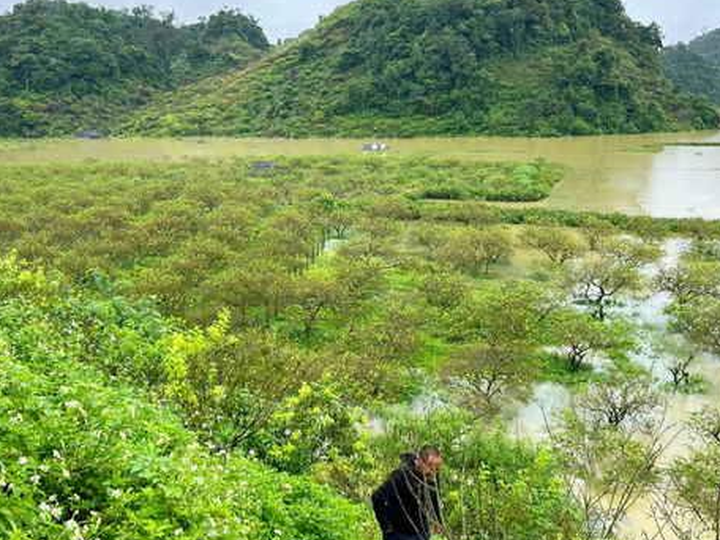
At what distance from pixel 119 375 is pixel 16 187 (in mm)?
25947

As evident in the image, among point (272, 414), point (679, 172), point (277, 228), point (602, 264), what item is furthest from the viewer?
point (679, 172)

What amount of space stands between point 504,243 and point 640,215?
31.3 ft

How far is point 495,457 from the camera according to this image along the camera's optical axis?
28.1 ft

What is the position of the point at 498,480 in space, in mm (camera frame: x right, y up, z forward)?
(1849, -2855, 8080)

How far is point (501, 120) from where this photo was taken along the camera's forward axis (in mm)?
66369

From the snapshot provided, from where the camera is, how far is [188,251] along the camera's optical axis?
1622 cm

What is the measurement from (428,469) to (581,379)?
29.5 ft

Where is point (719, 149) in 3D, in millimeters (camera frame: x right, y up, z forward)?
(31139, 10709, 52132)

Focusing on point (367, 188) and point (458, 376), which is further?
point (367, 188)

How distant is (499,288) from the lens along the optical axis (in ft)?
56.4

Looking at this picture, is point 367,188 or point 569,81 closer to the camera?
point 367,188

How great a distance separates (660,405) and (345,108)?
2486 inches

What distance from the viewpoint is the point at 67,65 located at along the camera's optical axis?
7332 cm

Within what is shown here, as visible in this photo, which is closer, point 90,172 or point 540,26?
point 90,172

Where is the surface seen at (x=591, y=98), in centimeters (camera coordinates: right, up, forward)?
(2661, 2005, 6747)

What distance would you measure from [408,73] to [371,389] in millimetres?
65262

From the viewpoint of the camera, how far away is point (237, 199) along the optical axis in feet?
85.2

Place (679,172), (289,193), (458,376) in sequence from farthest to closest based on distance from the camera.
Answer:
(679,172) → (289,193) → (458,376)

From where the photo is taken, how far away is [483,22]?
72661mm

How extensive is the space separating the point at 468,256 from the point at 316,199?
33.1 feet

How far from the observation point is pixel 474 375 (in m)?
11.6

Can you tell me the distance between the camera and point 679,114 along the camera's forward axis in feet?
244
